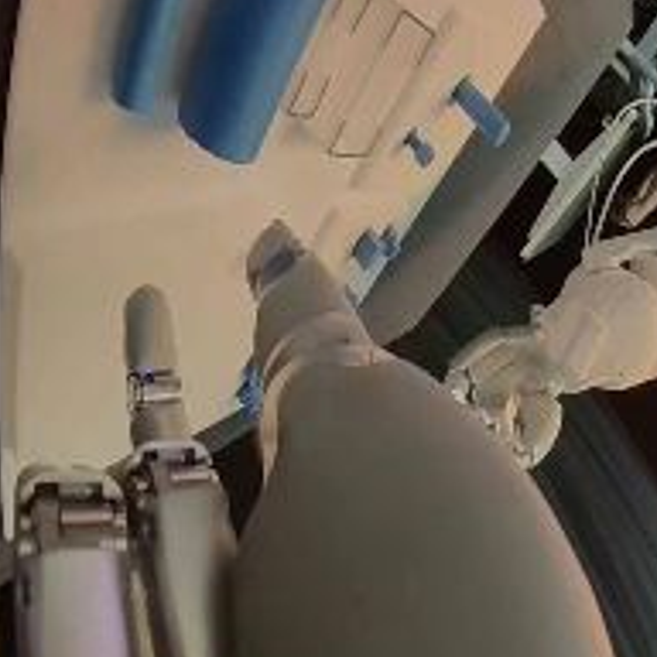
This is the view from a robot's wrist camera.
**Question:** How distant is the surface at x=316, y=230 from the cylinders at pixel x=230, y=32?
**Answer:** 7.0 in

**Question:** How distant is the surface at x=621, y=491 from the surface at x=566, y=357?
**Answer:** 74.7 in

**Question:** How distant is the surface at x=456, y=165 from the surface at x=302, y=114?
**Answer:** 11.4 in

